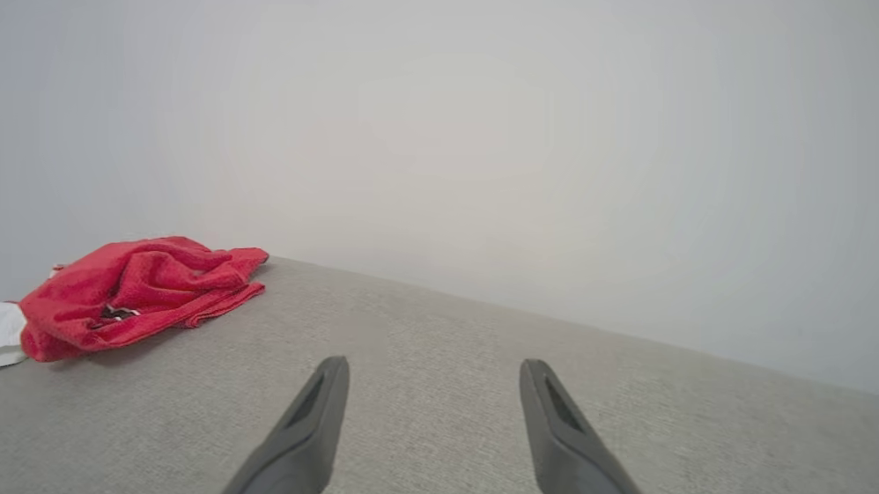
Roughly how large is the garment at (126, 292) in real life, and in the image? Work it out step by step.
Real size ≈ 21.6 cm
Edge pixels: (25, 314), (261, 264)
Apparent size = √((261 - 25)² + (314 - 264)²) = 241 px
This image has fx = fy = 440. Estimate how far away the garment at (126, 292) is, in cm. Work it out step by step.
Distance = focal length × real size / apparent size = 440 × 21.6 / 241 = 39.4 cm
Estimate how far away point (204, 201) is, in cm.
79.0
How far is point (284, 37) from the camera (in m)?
0.588
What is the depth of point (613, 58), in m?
0.445
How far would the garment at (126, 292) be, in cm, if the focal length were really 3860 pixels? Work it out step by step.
Distance = focal length × real size / apparent size = 3860 × 21.6 / 241 = 346.0 cm
